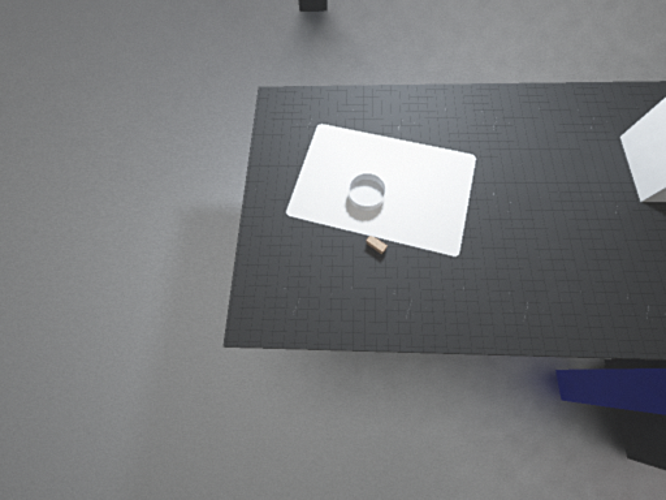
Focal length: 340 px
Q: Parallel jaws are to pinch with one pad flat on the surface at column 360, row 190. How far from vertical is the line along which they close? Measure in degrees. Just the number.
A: 1
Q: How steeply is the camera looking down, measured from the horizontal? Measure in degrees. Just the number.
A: 70
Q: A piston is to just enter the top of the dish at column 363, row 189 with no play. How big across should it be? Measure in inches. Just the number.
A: 5
